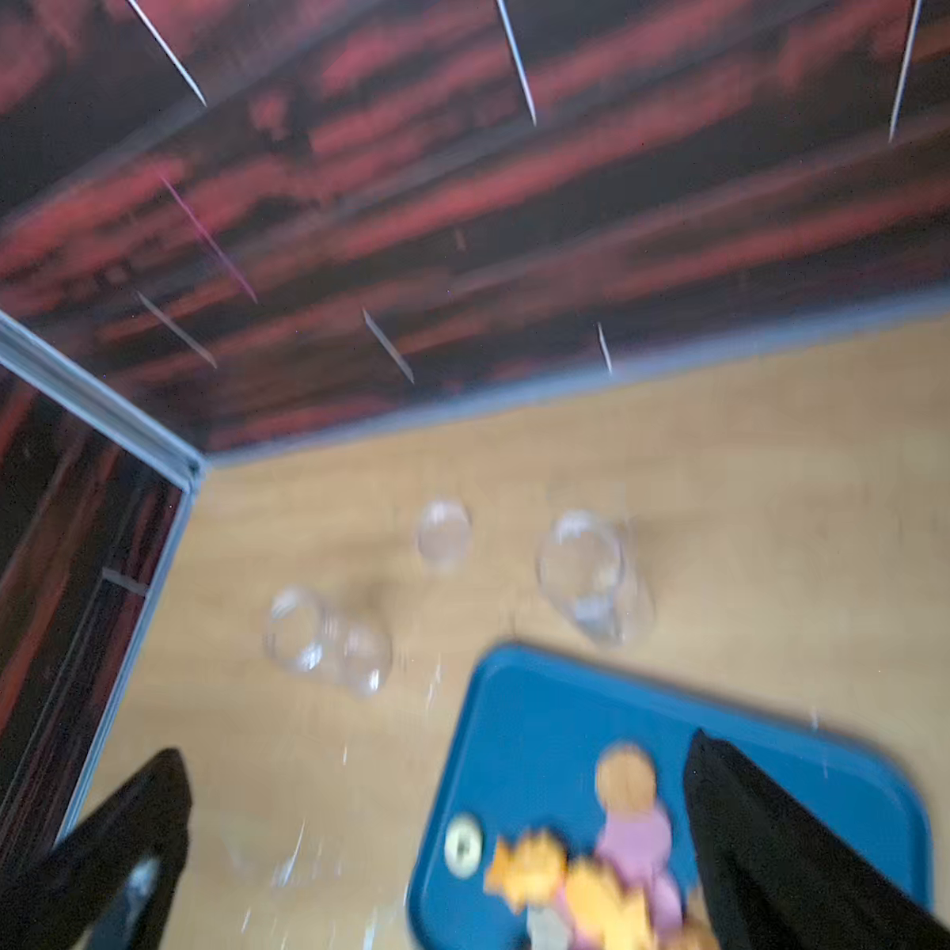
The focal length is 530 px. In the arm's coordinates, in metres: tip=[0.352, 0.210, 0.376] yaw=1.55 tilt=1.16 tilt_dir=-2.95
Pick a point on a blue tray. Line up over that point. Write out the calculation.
Blue tray: at (546, 710)
Where the gripper would land: (677, 872)
Error right in the picture ≈ -0.074 m
Error up in the picture ≈ 0.103 m
Picture right, in the arm's axes = (cos(yaw), sin(yaw)) = (cos(1.55), sin(1.55)) = (0.021, 1.000)
Picture up, in the arm's axes = (-sin(yaw), cos(yaw)) = (-1.000, 0.021)
Move = error right * picture right + error up * picture up = -0.074 * (0.021, 1.000) + 0.103 * (-1.000, 0.021) = (-0.105, -0.072) m
Goal = tip + move = (0.352, 0.210) + (-0.105, -0.072) = (0.247, 0.138) m
Length of the move = sqrt((-0.105)^2 + (-0.072)^2) = 0.127 m
Lined up before moving (within 0.02 m)? 0.127 >= 0.02, so no
